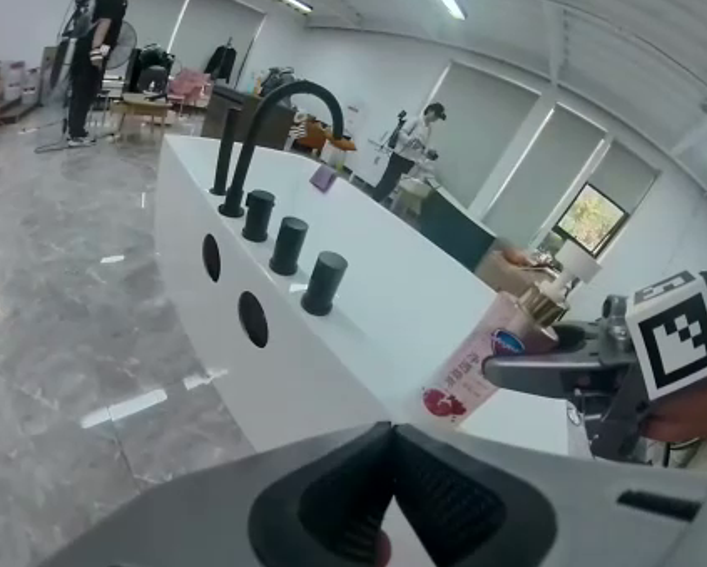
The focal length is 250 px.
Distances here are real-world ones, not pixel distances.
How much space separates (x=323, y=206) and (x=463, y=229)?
2.436 m

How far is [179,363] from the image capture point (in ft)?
2.639

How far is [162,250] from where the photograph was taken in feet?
3.098

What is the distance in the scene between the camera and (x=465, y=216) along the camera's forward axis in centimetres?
302.2

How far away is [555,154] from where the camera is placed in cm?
270.8

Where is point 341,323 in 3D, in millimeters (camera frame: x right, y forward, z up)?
(-18, 371, -59)

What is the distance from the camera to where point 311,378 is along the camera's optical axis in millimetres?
373

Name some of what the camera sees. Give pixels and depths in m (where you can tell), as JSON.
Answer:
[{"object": "tilted bottle", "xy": [460, 373], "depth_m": 0.228}, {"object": "person", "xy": [104, 30]}, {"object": "black faucet", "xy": [253, 136], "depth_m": 0.444}]

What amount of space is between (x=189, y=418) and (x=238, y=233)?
631mm

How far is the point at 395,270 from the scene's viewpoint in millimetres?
1067

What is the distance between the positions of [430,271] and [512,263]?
1.909m

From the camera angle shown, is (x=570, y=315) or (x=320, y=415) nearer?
(x=320, y=415)

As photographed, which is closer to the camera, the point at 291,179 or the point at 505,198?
the point at 291,179

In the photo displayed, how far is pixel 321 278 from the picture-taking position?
0.346 m

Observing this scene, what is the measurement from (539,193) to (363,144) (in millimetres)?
3014

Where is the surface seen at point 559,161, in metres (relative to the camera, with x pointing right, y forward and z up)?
(2.845, 2.700, 1.836)

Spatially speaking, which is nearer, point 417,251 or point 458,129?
point 417,251

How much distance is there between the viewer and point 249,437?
0.676 meters
